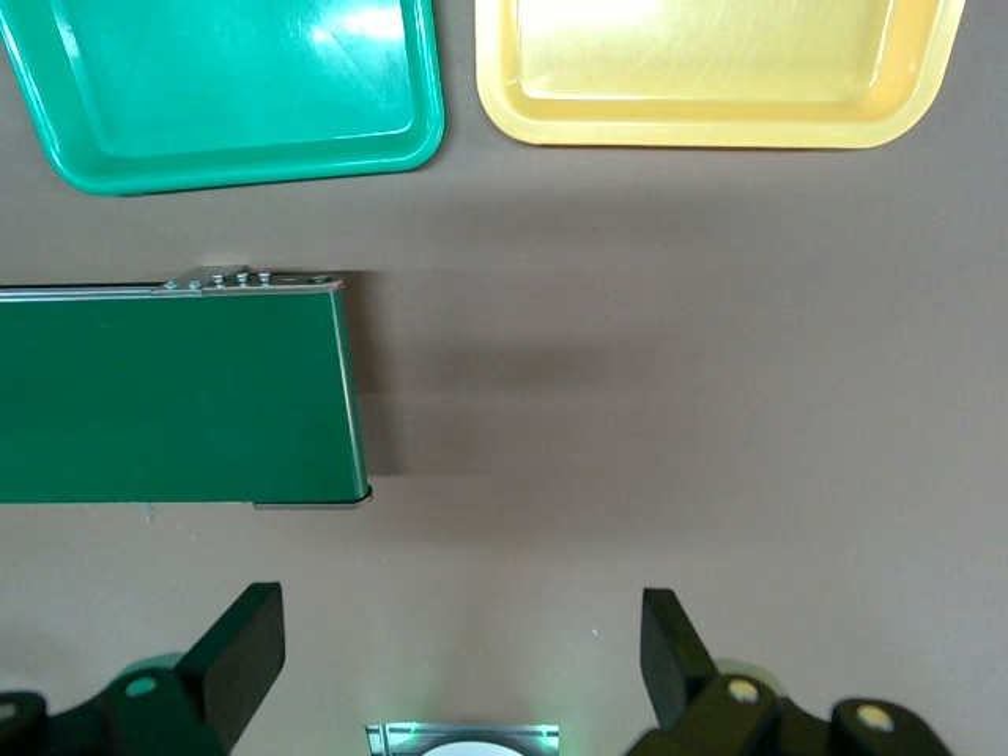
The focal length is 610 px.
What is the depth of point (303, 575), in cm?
54.4
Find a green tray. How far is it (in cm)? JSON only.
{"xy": [166, 95], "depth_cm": 38.4}
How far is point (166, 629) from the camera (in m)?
0.577
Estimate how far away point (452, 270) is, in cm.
42.5
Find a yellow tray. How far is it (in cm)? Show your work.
Pixel: (572, 71)
Opposite edges: (478, 74), (944, 74)
Size in pixels = 944 - 478 = 466 px
Physical size ≈ 26.4 cm
Depth = focal length · physical size / size in pixels = 610 · 26.4 / 466 = 34.6 cm
